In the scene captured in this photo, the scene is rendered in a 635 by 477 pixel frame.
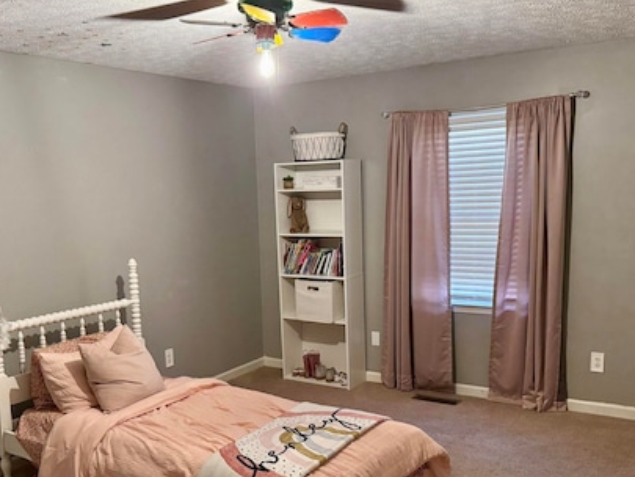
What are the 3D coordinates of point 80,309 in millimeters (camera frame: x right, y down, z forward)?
(-1447, 435, 4040)

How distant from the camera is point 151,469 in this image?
2892mm

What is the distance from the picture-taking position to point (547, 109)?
457cm

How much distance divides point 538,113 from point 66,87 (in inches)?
118

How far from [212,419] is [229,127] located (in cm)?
283

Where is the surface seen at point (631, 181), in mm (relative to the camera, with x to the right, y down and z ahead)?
(1932, -346, 4409)

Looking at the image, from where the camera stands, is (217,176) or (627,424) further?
(217,176)

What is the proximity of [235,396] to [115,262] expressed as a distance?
141 cm

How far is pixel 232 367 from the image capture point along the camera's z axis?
5.54m

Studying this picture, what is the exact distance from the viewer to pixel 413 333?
512 centimetres

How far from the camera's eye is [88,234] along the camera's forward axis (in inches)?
169

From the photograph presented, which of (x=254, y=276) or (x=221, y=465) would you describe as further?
(x=254, y=276)

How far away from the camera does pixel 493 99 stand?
4.79 m

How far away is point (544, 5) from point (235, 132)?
2774 mm

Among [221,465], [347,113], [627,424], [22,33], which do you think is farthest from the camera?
[347,113]

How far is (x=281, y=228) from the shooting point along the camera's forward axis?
5.42 metres

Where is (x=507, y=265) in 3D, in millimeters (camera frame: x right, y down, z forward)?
(1286, 194, 4752)

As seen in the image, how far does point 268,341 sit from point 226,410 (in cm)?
243

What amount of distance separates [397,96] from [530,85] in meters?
0.94

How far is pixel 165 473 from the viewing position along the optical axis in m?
2.85

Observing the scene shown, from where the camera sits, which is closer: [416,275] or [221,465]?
[221,465]

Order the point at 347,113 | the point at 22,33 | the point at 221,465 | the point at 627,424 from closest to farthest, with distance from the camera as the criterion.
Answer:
the point at 221,465, the point at 22,33, the point at 627,424, the point at 347,113

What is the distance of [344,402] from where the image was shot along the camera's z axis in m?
4.87
